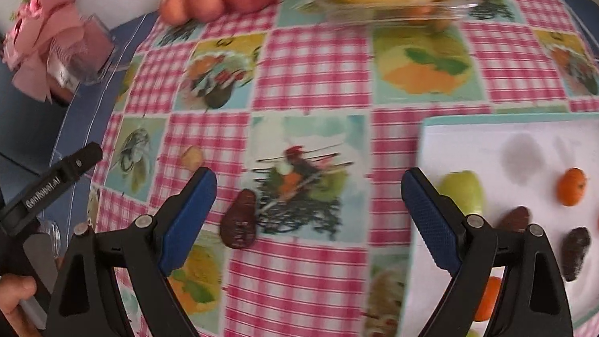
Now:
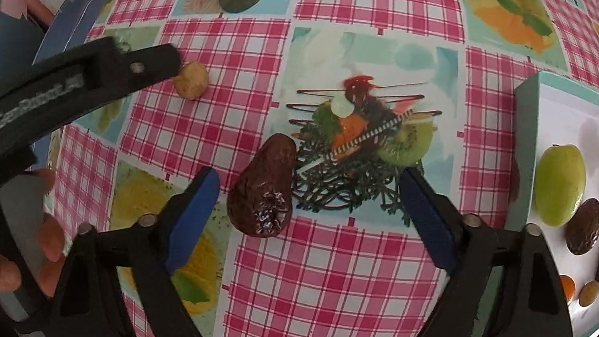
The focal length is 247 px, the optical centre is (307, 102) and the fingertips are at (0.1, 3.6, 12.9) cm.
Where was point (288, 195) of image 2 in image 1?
[252, 223]
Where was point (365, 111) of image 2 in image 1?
[299, 168]
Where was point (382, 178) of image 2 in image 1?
[312, 210]
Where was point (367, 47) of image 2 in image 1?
[298, 126]
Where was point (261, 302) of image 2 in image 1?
[247, 297]
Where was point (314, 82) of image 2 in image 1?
[266, 153]
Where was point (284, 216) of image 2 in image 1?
[250, 236]
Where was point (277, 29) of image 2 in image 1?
[242, 119]
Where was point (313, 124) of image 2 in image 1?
[268, 180]
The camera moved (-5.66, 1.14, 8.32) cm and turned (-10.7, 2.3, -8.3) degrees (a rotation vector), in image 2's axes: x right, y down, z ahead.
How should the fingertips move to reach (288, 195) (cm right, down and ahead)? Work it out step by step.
Same point in image 1: (252, 223)
Lens distortion: too large to triangulate
Depth ≈ 11.6 cm
Right of the camera ≈ -0.9 cm
Down from the camera ≈ 4.6 cm
Offset = (right, down, depth) − fingertips = (-0.9, 4.6, 11.6) − (0.1, 3.6, 12.9) = (-1.0, 1.0, -1.3) cm
Between the fingers? yes
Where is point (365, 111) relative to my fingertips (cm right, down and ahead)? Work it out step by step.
Same point in image 1: (299, 168)
Lens distortion: small
Without the rotation = (299, 168) rotated by (10.7, -2.3, 8.3) degrees = (284, 118)
Shift in x = 284 − 365 = -81 px
Pixels from centre = 284 − 307 = -23 px
Depth = (focal length × move right − pixels from centre × move ahead) ÷ shift = (247 × (-5.66) − (-23) × 8.32) ÷ (-81) = (-1398.02 − (-191.36)) ÷ (-81) = -1206.66 ÷ (-81) = 14.9 cm
Right of the camera = (x − centre x) × depth ÷ focal length = (365 − 307) × 14.9 ÷ 247 = 3.5 cm
Down from the camera = (y − centre y) × depth ÷ focal length = (111 − 102) × 14.9 ÷ 247 = 0.5 cm
Offset = (right, down, depth) − fingertips = (3.5, 0.5, 14.9) − (0.1, 3.6, 12.9) = (3.4, -3.1, 2.0) cm
Between the fingers? no
